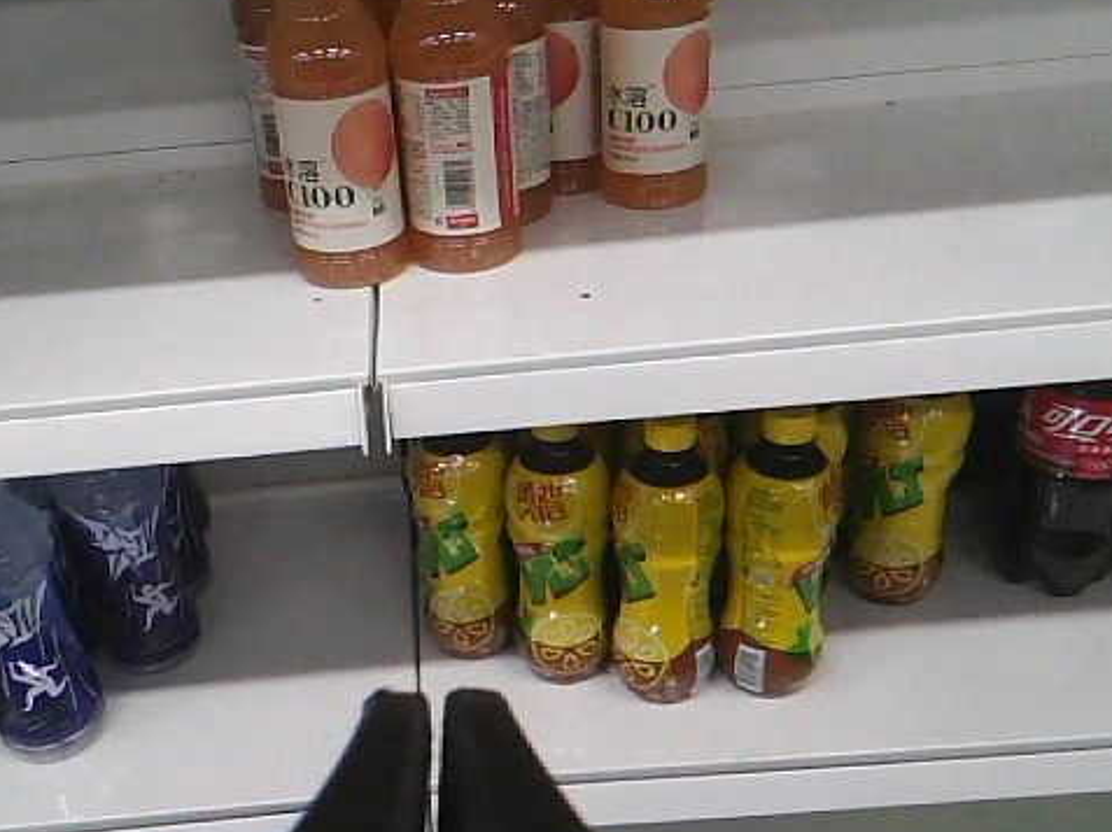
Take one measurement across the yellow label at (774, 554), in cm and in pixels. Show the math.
True span ≈ 5.4 cm
Edge pixels: (730, 551), (823, 559)
Span in the image = sqrt((823 - 730)^2 + (559 - 551)^2) = 93 px
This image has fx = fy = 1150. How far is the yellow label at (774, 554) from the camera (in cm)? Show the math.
Depth = focal length * true span / span in the image = 1150 * 5.4 / 93 = 66.8 cm
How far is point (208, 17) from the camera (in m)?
0.79
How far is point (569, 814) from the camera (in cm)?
9.0
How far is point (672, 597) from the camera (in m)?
0.71
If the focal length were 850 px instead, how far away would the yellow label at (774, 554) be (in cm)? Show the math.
Depth = focal length * true span / span in the image = 850 * 5.4 / 93 = 49.4 cm
